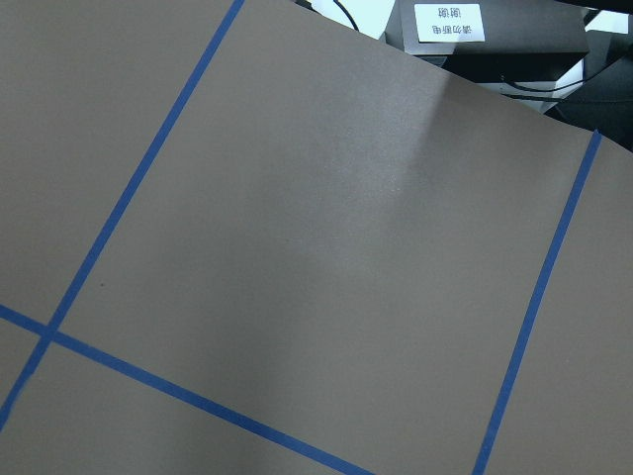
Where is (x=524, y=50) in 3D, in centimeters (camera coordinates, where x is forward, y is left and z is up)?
(53.6, -24.5, 21.7)

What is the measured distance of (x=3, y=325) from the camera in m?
0.40

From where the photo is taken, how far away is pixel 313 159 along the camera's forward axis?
0.45 meters

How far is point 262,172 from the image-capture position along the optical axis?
0.45m

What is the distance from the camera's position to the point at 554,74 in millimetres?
582

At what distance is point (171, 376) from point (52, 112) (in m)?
0.28

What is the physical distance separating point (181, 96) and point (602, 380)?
1.616 feet

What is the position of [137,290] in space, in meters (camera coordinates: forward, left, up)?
(0.417, 0.163, -0.050)

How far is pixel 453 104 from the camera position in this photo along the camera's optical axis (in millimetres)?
475

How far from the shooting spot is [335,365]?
0.42 metres

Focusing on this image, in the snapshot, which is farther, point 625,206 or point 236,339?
point 625,206

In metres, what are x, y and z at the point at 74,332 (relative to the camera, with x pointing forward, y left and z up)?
(0.406, 0.216, -0.086)

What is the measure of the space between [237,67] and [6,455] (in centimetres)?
41.0

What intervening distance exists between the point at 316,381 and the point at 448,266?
166 mm

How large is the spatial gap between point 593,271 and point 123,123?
0.49 meters

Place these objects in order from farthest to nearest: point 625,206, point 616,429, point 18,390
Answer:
point 625,206
point 616,429
point 18,390

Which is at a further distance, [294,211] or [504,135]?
[504,135]

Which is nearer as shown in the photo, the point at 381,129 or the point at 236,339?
the point at 236,339

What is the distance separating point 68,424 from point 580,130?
0.57m

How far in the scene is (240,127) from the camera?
453mm

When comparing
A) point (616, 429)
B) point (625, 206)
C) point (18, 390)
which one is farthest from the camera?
point (625, 206)

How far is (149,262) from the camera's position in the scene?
422mm

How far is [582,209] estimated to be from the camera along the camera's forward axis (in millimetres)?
463
